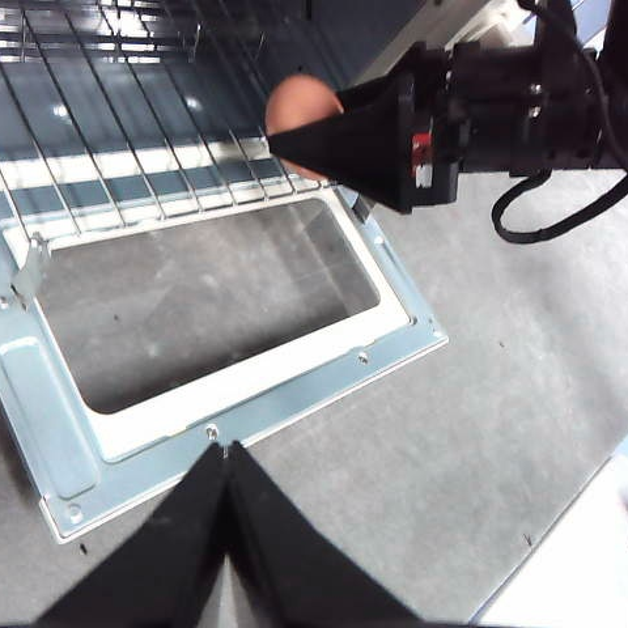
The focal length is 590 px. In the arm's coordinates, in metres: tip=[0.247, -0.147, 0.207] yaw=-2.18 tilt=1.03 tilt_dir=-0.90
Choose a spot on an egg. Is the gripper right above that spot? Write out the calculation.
Egg: pixel (298, 105)
Going straight down, the gripper lands at: (46, 601)
Gap right in the image ≈ 0.076 m
Gap up in the image ≈ 0.243 m
Image right, in the arm's axes = (cos(yaw), sin(yaw)) = (cos(-2.18), sin(-2.18)) = (-0.572, -0.820)
Image up, in the arm's axes = (-sin(yaw), cos(yaw)) = (0.820, -0.572)
Move = gap right * image right + gap up * image up = 0.076 * (-0.572, -0.820) + 0.243 * (0.820, -0.572) = (0.156, -0.201) m
New position = tip + move = (0.247, -0.147) + (0.156, -0.201) = (0.403, -0.348) m
Length of the move = sqrt(0.156^2 + (-0.201)^2) = 0.254 m
Lined up (within 0.02 m)? 0.254 >= 0.02, so no
